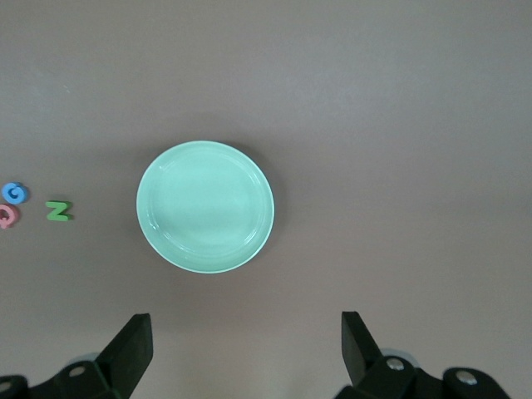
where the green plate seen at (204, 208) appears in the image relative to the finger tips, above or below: above
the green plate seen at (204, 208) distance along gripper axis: 32.5 cm
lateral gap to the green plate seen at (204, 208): 8.1 cm to the left
